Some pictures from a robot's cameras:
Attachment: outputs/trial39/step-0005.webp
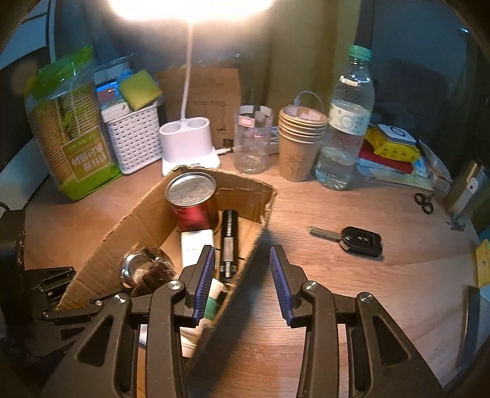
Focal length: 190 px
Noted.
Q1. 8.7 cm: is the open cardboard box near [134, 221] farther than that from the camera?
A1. yes

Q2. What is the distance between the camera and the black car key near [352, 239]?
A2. about 21.1 cm

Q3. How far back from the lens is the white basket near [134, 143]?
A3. about 29.0 cm

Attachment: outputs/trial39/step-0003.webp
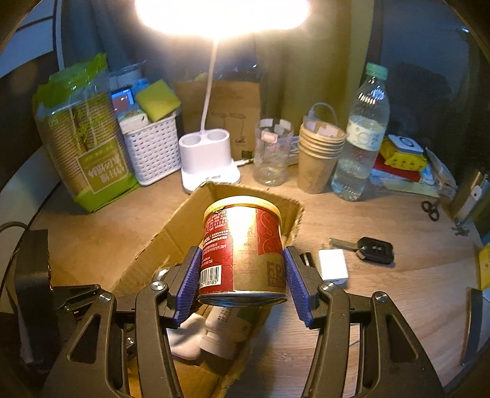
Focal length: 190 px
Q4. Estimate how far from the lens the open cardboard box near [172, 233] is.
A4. about 19.7 cm

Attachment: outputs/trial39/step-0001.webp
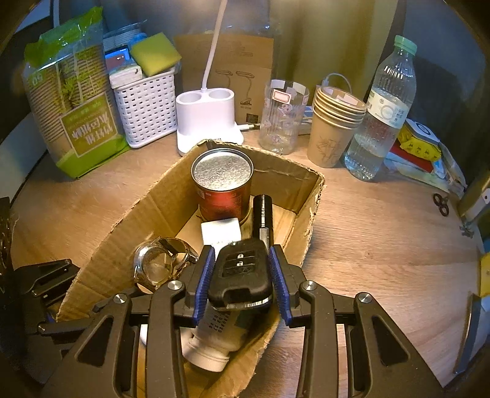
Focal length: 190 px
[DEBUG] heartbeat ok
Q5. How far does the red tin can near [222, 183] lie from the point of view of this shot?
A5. about 15.5 cm

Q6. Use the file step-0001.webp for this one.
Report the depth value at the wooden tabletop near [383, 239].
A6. about 19.9 cm

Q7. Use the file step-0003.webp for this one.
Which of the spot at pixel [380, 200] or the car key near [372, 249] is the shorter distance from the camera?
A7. the car key near [372, 249]

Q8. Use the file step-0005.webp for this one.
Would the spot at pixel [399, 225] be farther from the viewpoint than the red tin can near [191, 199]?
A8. yes

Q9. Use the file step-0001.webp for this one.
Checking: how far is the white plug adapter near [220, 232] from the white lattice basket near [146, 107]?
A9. about 22.7 cm

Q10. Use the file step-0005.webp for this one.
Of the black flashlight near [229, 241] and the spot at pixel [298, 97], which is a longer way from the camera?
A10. the spot at pixel [298, 97]

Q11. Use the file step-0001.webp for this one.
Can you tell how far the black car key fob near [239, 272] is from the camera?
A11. about 10.3 cm

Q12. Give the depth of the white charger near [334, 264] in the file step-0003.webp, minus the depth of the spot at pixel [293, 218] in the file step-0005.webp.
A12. -5.8 cm

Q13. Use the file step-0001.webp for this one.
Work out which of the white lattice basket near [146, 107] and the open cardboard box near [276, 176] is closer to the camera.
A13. the open cardboard box

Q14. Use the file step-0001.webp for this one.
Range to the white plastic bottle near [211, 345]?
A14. about 9.9 cm

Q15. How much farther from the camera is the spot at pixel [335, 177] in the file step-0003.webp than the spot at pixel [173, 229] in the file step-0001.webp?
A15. 12.1 cm

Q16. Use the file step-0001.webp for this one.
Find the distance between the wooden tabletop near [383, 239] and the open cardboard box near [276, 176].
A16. about 17.2 cm

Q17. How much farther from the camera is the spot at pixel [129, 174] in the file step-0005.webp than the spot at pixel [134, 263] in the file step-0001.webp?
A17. 17.9 cm

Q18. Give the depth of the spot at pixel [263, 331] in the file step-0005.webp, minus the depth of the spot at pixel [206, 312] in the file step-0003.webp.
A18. -2.6 cm

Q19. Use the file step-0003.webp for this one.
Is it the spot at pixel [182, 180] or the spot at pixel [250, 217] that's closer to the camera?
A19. the spot at pixel [250, 217]

